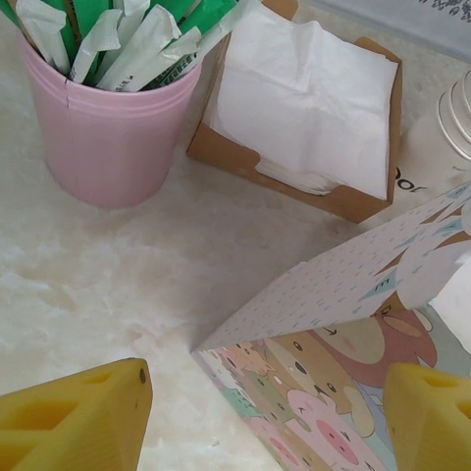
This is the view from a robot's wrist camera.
Prompt: would 47 cm of forward travel leave the gripper short of the cardboard napkin box at 209,147
Response: nope

Prompt: Measured only along the gripper's pointing direction, how far away from the fingertips is the pink cup? In centimetres, please.
Response: roughly 17.3 cm

Prompt: In the tool frame, where vertically is the pink cup compared with the gripper's line of pointing? In centimetres, please.
Response: up: 2.1 cm

